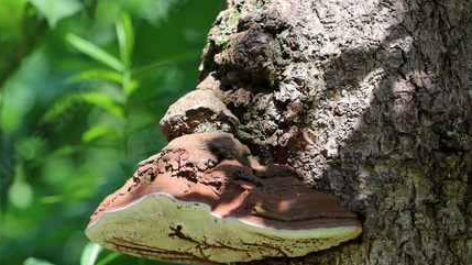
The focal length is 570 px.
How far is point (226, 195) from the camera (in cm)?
42.9
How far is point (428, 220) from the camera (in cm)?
47.1
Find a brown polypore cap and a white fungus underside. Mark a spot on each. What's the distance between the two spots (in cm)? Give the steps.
Brown polypore cap: at (218, 208), depth: about 41.5 cm
White fungus underside: at (202, 234), depth: about 45.6 cm
Gap across the image: about 2.5 cm
Depth gap = 45.6 - 41.5 = 4.1 cm
Distance = sqrt(gap across the image^2 + depth gap^2) = sqrt(2.5^2 + 4.1^2) = 4.8 cm
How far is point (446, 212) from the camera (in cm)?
47.2
